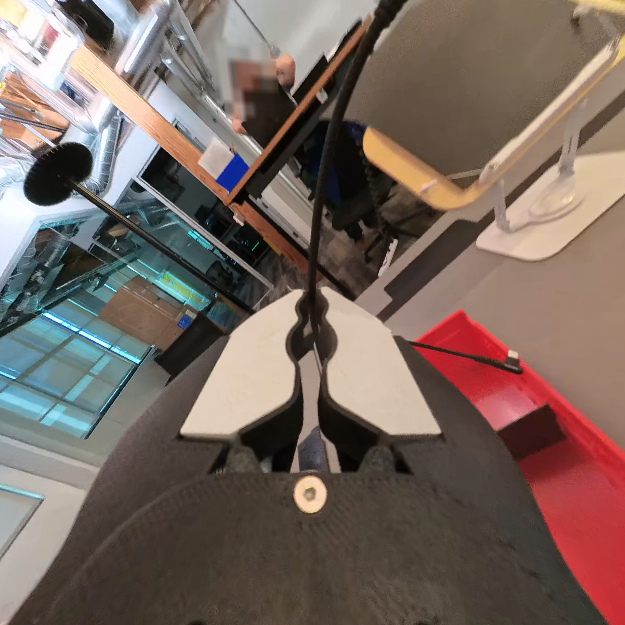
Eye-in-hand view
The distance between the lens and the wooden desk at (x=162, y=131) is 88.7 inches.
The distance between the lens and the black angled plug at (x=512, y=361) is 11.0 inches.
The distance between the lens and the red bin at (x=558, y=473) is 10.8 inches.
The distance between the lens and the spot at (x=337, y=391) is 2.9 inches.
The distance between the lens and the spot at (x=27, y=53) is 71.5 inches.
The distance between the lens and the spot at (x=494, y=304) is 17.6 inches.
